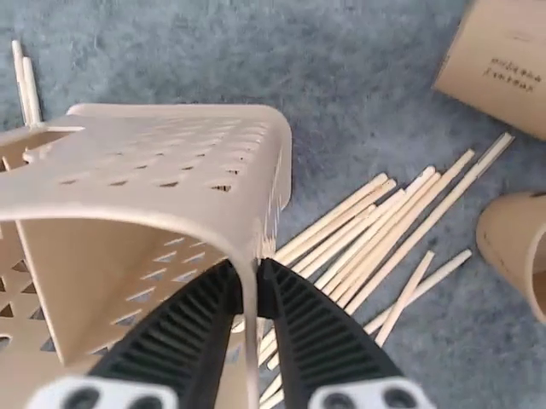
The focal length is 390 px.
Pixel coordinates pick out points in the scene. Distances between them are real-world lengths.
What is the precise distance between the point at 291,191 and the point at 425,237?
0.091 meters

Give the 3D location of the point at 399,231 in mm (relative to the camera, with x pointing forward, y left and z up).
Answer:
(250, -84, -19)

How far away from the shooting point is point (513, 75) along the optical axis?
0.591 feet

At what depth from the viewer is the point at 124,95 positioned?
0.262 metres

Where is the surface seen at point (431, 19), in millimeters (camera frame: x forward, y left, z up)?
(228, -95, 107)

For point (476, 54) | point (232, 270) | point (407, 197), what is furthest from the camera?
point (407, 197)

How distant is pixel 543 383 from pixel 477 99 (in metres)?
0.194

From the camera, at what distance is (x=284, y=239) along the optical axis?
26.1 centimetres

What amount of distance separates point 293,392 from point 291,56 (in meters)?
0.208

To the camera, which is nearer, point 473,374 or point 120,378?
point 120,378

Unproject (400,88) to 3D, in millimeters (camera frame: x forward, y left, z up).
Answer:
(236, -80, 69)

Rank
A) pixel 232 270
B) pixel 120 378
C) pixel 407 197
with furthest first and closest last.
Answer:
pixel 407 197 → pixel 232 270 → pixel 120 378

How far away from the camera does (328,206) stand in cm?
25.3

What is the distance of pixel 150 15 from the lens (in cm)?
25.0

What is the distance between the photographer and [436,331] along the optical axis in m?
0.258

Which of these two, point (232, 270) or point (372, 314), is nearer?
point (232, 270)

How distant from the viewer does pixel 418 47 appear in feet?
0.760

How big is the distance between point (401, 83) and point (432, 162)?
0.172ft

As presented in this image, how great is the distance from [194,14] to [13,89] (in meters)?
0.140

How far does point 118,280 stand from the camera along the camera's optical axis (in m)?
0.210

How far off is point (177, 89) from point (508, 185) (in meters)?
0.216

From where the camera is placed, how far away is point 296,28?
240 millimetres
